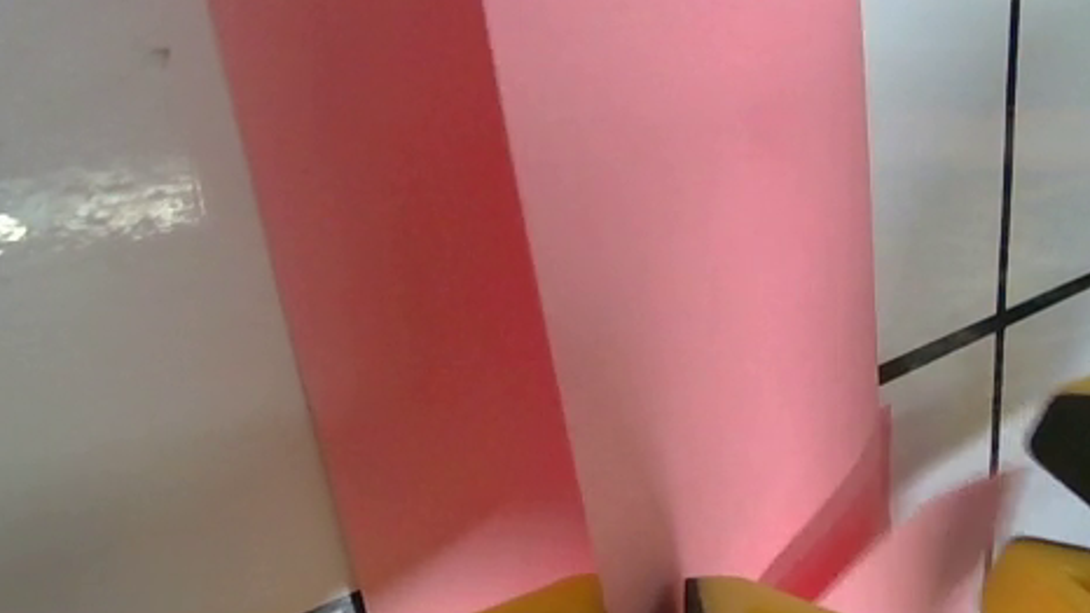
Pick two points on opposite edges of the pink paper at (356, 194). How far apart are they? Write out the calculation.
Physical size: about 2.7 cm
Edge pixels: (262, 217), (508, 158)
Size in the image = sqrt((508 - 262)^2 + (217 - 158)^2) = 253 px
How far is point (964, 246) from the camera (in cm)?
17.8
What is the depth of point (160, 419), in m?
0.082
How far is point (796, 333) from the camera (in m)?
0.143
